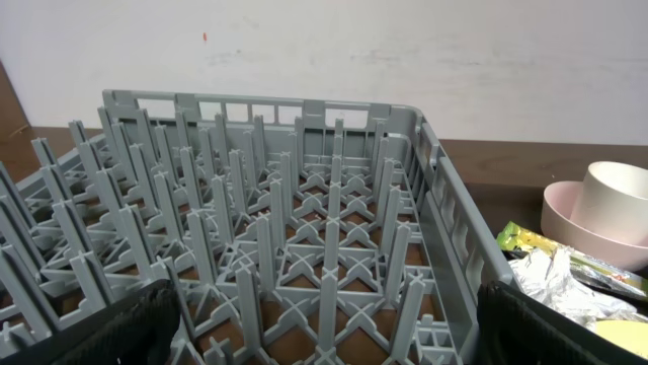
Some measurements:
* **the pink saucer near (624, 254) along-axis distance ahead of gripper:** 18.0cm
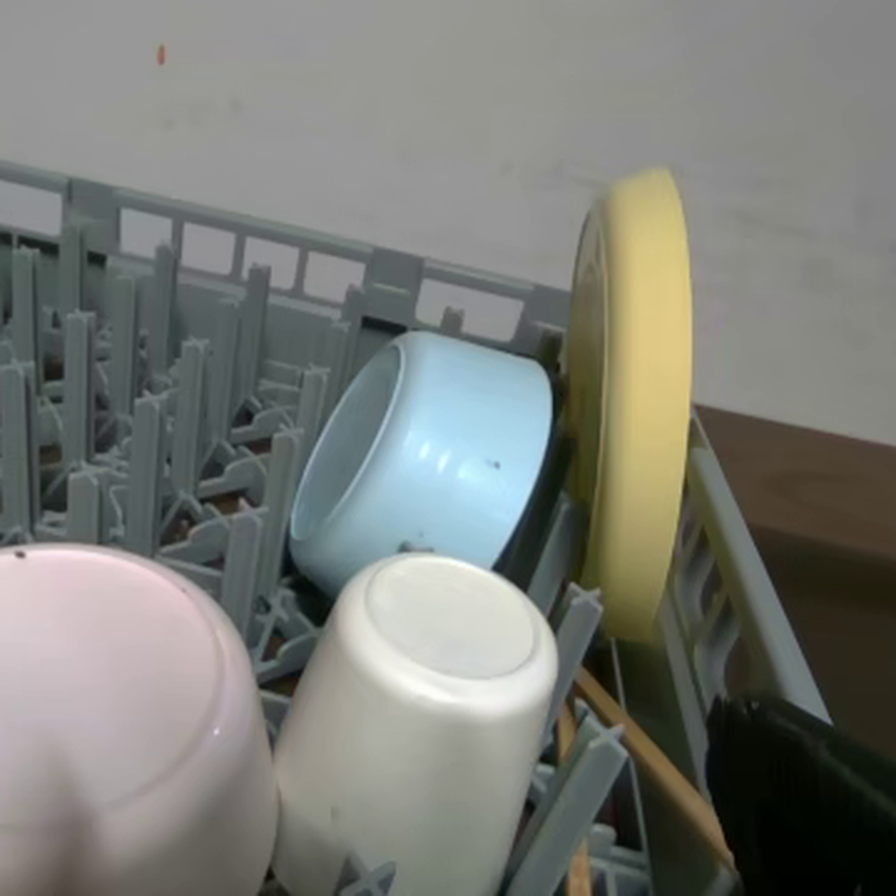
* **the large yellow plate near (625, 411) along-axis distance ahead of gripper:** 15.2cm
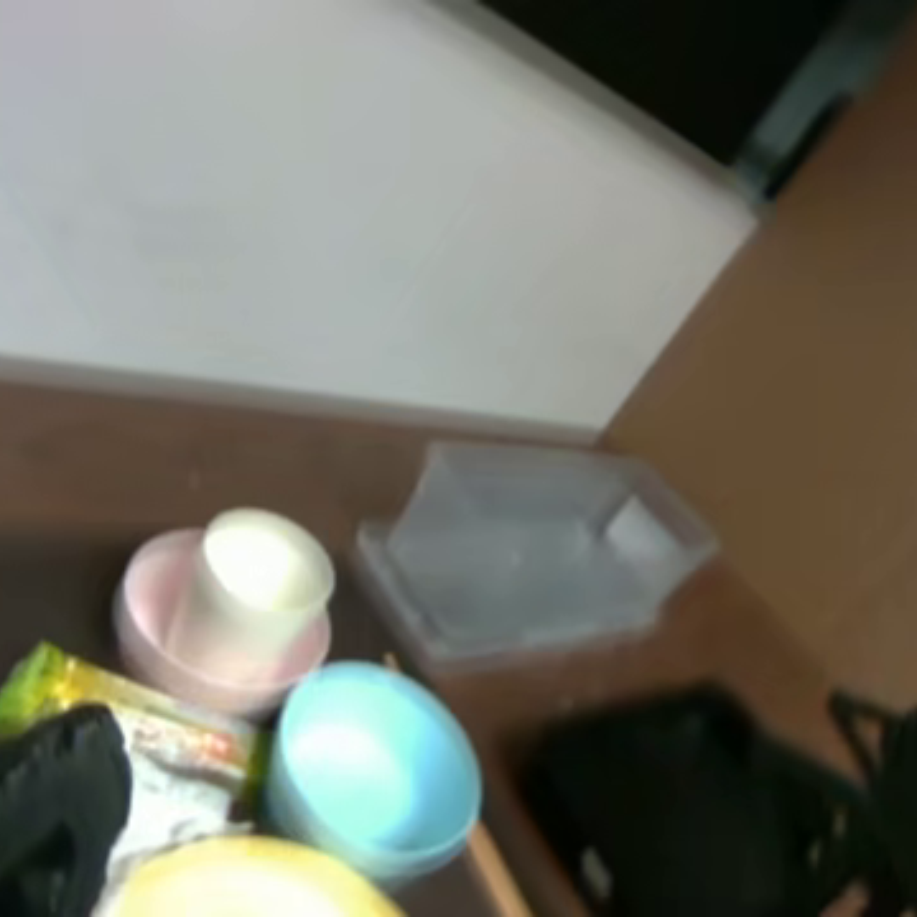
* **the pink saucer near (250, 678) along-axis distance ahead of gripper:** 27.6cm
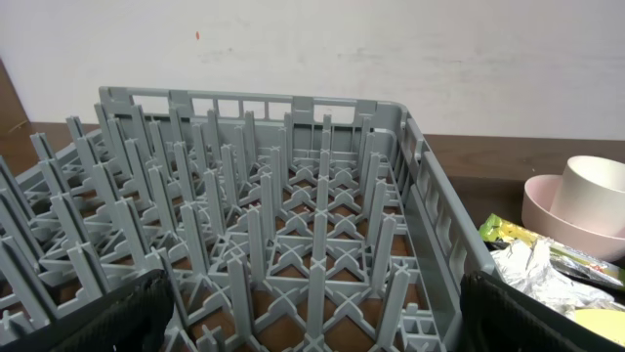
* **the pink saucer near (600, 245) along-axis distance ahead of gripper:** 18.1cm
